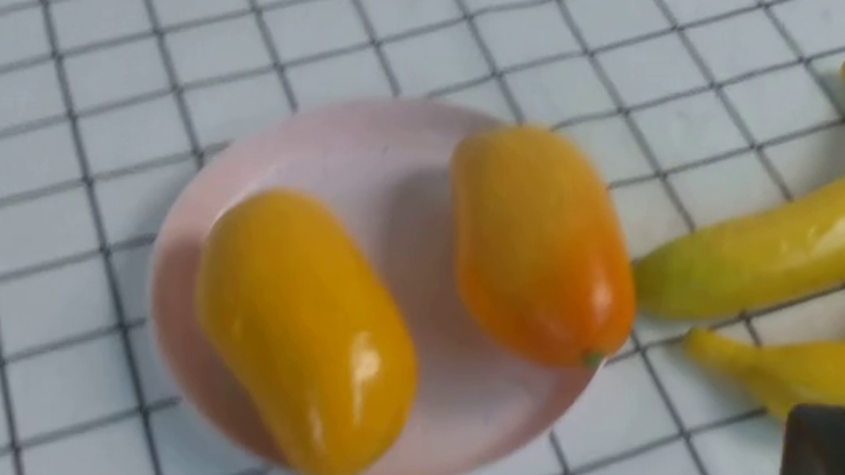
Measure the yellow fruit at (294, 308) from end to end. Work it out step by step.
Physical span ≈ 10.5 cm
Edges: (230, 208), (385, 450)
Apparent span = √((385 − 230)² + (450 − 208)²) = 287 px
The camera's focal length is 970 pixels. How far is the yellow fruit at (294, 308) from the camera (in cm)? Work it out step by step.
Distance from the camera = focal length × physical span / apparent span = 970 × 10.5 / 287 = 35.5 cm
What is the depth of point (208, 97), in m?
0.449
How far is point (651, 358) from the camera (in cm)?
38.5
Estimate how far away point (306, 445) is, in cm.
32.6
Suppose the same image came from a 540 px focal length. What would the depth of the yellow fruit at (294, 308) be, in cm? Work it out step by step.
Distance from the camera = focal length × physical span / apparent span = 540 × 10.5 / 287 = 19.8 cm
